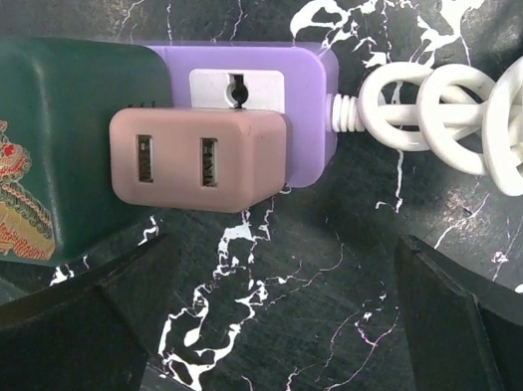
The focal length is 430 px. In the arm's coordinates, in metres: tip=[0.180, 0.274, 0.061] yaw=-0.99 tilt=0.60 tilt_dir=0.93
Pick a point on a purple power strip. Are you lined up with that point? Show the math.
Purple power strip: at (305, 62)
Spot straight below the gripper: (311, 204)
Offset right in the image ≈ 0.005 m
Offset up in the image ≈ 0.062 m
Image right, in the arm's axes = (cos(yaw), sin(yaw)) = (cos(-0.99), sin(-0.99)) = (0.549, -0.836)
Image up, in the arm's axes = (-sin(yaw), cos(yaw)) = (0.836, 0.549)
Move = offset right * image right + offset up * image up = 0.005 * (0.549, -0.836) + 0.062 * (0.836, 0.549) = (0.055, 0.030) m
New position = tip + move = (0.180, 0.274) + (0.055, 0.030) = (0.235, 0.304) m
Distance to move = sqrt(0.055^2 + 0.030^2) = 0.063 m
Lined up (within 0.02 m)? 0.063 >= 0.02, so no
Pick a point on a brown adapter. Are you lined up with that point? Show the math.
Brown adapter: at (196, 157)
Spot straight below the gripper: (311, 204)
Offset right in the image ≈ -0.013 m
Offset up in the image ≈ 0.038 m
Image right, in the arm's axes = (cos(yaw), sin(yaw)) = (cos(-0.99), sin(-0.99)) = (0.549, -0.836)
Image up, in the arm's axes = (-sin(yaw), cos(yaw)) = (0.836, 0.549)
Move = offset right * image right + offset up * image up = -0.013 * (0.549, -0.836) + 0.038 * (0.836, 0.549) = (0.025, 0.032) m
New position = tip + move = (0.180, 0.274) + (0.025, 0.032) = (0.205, 0.306) m
Distance to move = sqrt(0.025^2 + 0.032^2) = 0.041 m
Lined up (within 0.02 m)? 0.041 >= 0.02, so no
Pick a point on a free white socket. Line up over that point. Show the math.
Free white socket: at (211, 82)
Spot straight below the gripper: (311, 204)
Offset right in the image ≈ -0.029 m
Offset up in the image ≈ 0.055 m
Image right, in the arm's axes = (cos(yaw), sin(yaw)) = (cos(-0.99), sin(-0.99)) = (0.549, -0.836)
Image up, in the arm's axes = (-sin(yaw), cos(yaw)) = (0.836, 0.549)
Move = offset right * image right + offset up * image up = -0.029 * (0.549, -0.836) + 0.055 * (0.836, 0.549) = (0.030, 0.054) m
New position = tip + move = (0.180, 0.274) + (0.030, 0.054) = (0.210, 0.328) m
Distance to move = sqrt(0.030^2 + 0.054^2) = 0.062 m
Already lined up (within 0.02 m)? 0.062 >= 0.02, so no
